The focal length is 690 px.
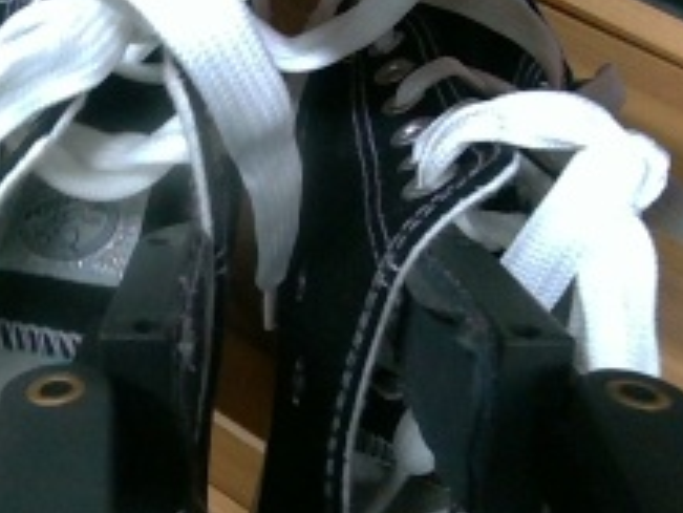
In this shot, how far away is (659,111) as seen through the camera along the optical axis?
26.1 centimetres

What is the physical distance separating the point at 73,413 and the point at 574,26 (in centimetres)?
25.8

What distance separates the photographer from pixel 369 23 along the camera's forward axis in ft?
0.439

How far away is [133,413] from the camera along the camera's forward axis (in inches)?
2.90

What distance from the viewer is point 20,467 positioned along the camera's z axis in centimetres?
5.8

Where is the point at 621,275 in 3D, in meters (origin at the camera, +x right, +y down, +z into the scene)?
(0.035, 0.002, 0.093)

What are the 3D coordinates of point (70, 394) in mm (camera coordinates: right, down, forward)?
(-28, 14, 68)

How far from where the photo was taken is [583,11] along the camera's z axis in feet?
0.906

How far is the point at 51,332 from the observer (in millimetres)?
113

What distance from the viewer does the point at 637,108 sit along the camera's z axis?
0.850 ft

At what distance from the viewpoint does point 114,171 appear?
11.8 centimetres

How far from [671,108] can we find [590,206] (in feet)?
0.630
